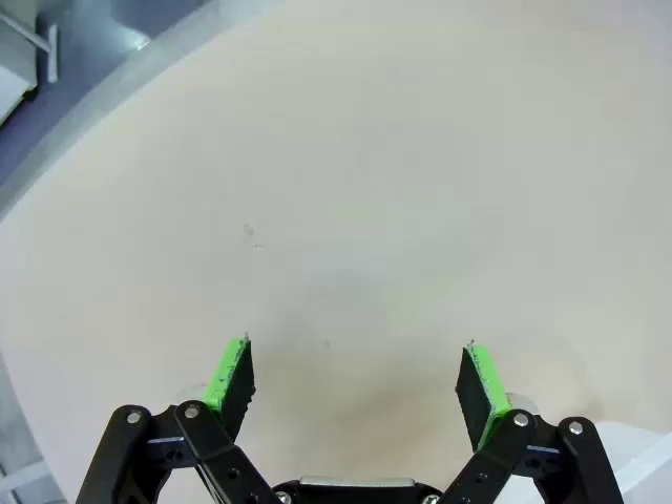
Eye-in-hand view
Please estimate how far the point at [126, 29] lies from the point at [93, 169].
A. 108.6 inches
B. 54.7 inches
B.
Please estimate how far the point at [416, 297] lies from the point at [311, 182].
A. 2.1 inches
B. 7.7 inches
C. 4.0 inches
D. 1.1 inches
C.
Please estimate how far the point at [120, 210] lies from the point at [620, 228].
A. 14.9 inches
B. 26.4 inches
A.
For this image, determine the depth of the point at [596, 404].
A. 25.3 inches
B. 14.4 inches
C. 8.1 inches
C.
How far from the camera would you say the point at [120, 210] is?
A. 10.7 inches
B. 7.5 inches
A.
depth from camera for the point at [620, 228]
A. 13.9 inches
B. 5.2 inches
C. 22.7 inches
D. 8.5 inches
D.
